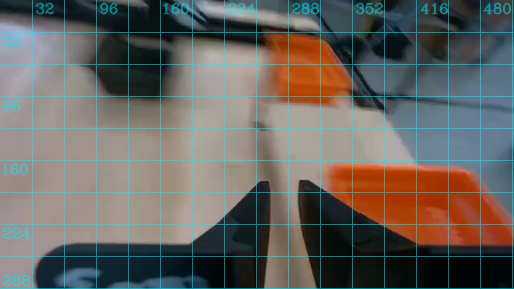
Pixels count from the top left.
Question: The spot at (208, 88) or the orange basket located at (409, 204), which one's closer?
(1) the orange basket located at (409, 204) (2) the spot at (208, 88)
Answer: 1

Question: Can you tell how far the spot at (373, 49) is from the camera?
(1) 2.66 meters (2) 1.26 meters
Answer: 1

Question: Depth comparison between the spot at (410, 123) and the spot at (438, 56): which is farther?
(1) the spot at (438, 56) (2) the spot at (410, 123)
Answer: 1

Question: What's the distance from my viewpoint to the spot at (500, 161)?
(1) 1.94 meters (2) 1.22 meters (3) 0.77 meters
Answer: 1

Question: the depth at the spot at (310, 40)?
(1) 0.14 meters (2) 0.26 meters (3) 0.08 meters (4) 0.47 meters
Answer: 4

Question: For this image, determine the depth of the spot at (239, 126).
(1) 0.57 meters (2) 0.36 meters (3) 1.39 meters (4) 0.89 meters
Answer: 2

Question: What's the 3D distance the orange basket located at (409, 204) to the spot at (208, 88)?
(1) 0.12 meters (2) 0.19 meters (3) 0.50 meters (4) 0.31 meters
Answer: 4

